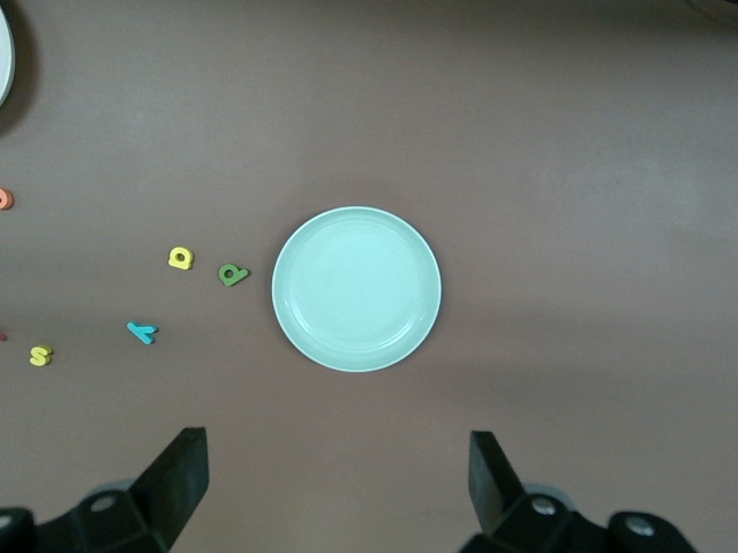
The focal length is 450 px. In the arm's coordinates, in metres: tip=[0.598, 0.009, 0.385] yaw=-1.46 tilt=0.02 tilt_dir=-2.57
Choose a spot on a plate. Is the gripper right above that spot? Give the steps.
Plate: at (358, 275)
Where the gripper would land: (357, 285)
Offset right in the picture ≈ 0.000 m
Offset up in the picture ≈ 0.011 m
Picture right, in the arm's axes = (cos(yaw), sin(yaw)) = (cos(-1.46), sin(-1.46)) = (0.111, -0.994)
Picture up, in the arm's axes = (-sin(yaw), cos(yaw)) = (0.994, 0.111)
Move = offset right × picture right + offset up × picture up = 0.000 × (0.111, -0.994) + 0.011 × (0.994, 0.111) = (0.011, 0.001) m
Target = tip + move = (0.598, 0.009) + (0.011, 0.001) = (0.609, 0.010) m
Length of the move = √(0.011² + 0.001²) = 0.011 m
Lined up (within 0.02 m)? 0.011 < 0.02, so yes
